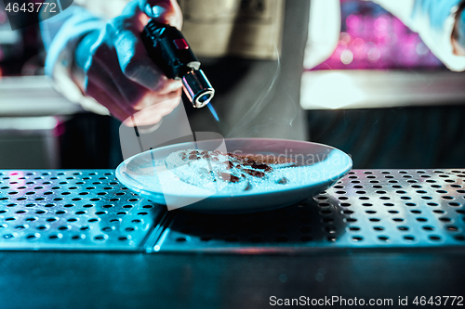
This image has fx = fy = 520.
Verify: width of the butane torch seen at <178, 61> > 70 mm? nope
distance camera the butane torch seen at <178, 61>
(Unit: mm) 502 mm
